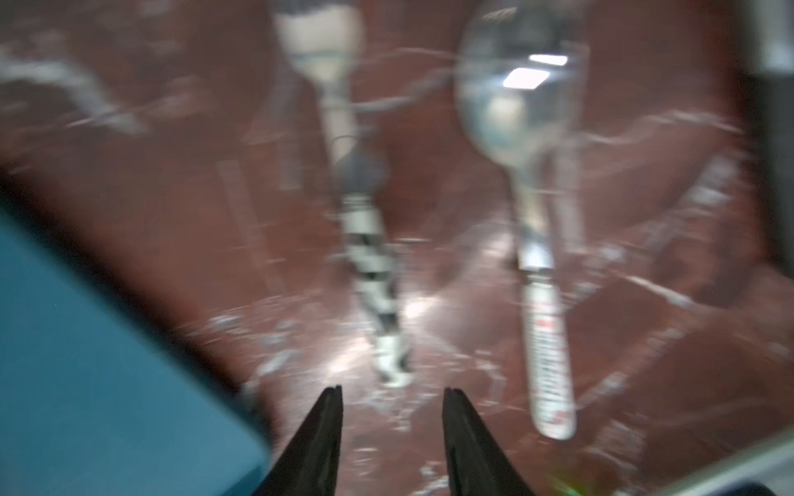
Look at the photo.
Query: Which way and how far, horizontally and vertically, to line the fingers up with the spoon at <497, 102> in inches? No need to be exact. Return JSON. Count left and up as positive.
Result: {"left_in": -1, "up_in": 3}
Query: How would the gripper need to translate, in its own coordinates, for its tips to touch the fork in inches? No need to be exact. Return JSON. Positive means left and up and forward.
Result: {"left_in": 1, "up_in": 4, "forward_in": 2}
